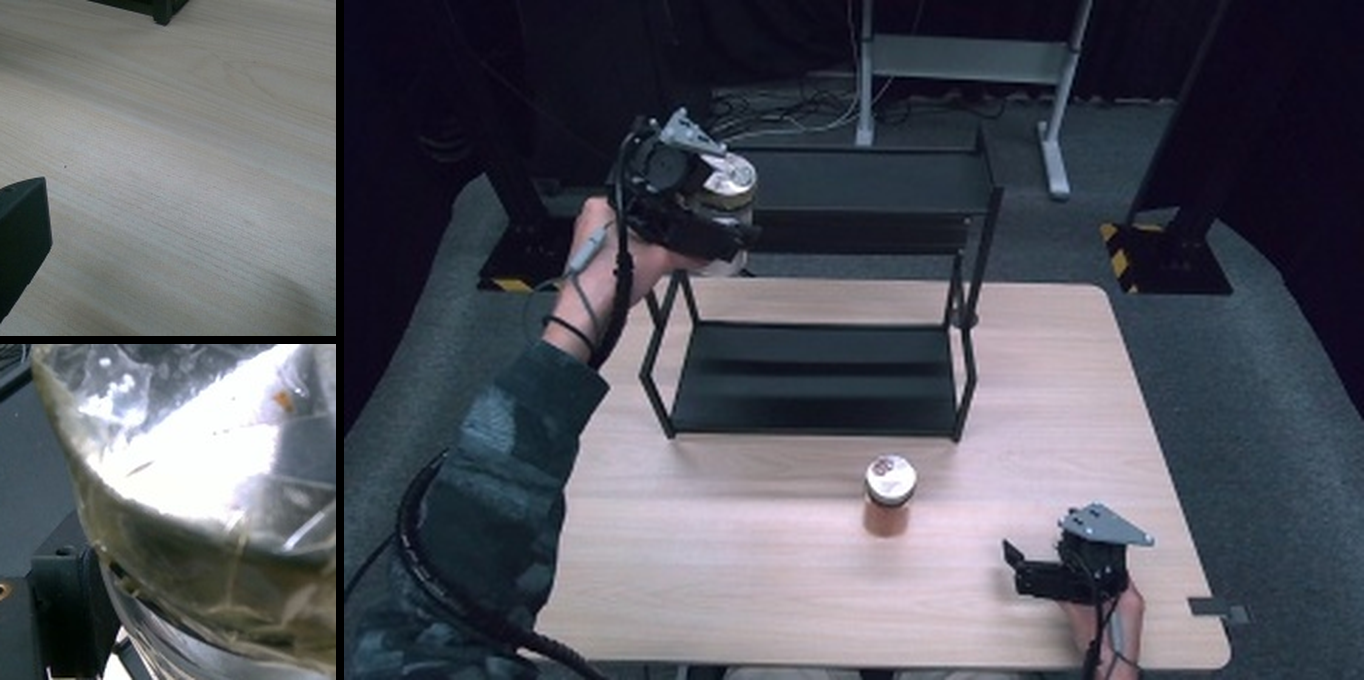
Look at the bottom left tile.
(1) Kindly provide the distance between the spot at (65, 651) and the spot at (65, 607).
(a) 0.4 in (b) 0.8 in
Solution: a
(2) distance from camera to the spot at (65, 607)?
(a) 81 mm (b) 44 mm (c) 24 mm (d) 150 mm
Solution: a
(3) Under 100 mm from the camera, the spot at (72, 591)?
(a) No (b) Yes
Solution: b
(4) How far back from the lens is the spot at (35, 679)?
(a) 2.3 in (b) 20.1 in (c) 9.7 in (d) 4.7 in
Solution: a
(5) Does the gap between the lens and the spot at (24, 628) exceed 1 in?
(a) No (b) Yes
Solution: b
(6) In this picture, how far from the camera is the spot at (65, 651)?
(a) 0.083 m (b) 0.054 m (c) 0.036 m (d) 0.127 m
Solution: a
